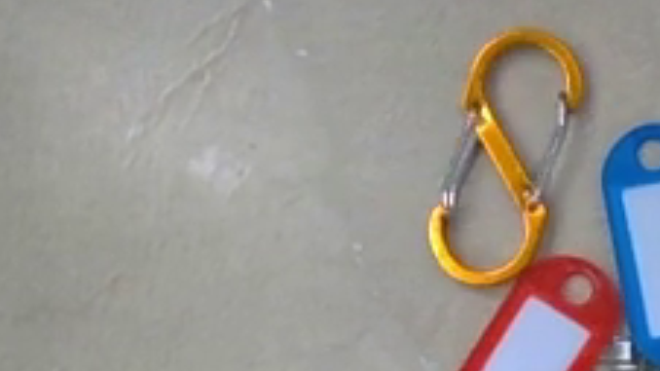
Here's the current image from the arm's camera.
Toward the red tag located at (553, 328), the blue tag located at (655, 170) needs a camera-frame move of 2 cm left, 3 cm down and 0 cm forward.
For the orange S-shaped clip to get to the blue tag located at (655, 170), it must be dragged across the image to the right.
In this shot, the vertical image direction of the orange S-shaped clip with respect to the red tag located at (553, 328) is up.
